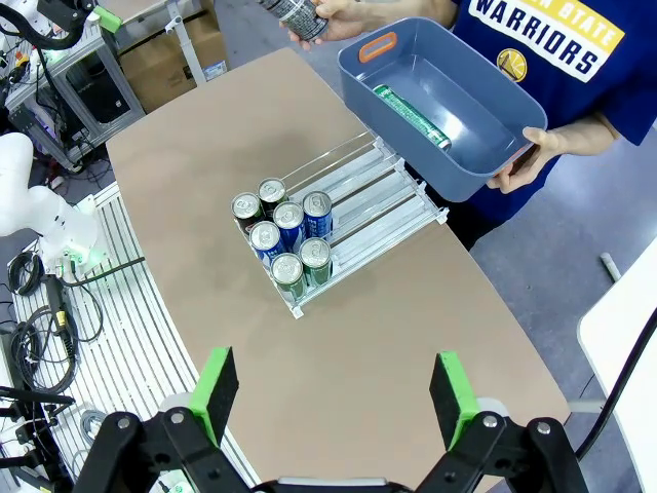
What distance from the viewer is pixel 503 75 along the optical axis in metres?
0.460

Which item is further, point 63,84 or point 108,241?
point 63,84

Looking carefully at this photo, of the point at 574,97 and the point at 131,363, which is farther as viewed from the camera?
the point at 131,363

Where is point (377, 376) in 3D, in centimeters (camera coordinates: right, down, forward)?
(9.3, 22.7, 66.2)

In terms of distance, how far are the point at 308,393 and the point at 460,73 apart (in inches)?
24.49

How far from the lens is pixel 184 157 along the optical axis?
32.91 inches

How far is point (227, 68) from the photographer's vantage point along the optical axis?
1.989 m

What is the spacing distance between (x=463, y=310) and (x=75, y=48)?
191.8 cm

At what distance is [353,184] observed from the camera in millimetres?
795

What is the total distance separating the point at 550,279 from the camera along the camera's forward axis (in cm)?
165.0

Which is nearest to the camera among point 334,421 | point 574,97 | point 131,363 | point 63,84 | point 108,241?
point 574,97

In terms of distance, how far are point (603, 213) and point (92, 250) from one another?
2.478m

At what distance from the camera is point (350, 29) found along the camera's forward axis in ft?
1.828

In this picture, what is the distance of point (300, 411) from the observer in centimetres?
64.4

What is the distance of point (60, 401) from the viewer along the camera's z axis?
65.9cm

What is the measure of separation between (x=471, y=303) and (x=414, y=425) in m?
0.267

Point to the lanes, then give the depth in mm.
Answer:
(370, 189), 790 mm

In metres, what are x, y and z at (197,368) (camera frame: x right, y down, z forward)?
(-0.253, 0.221, 0.669)
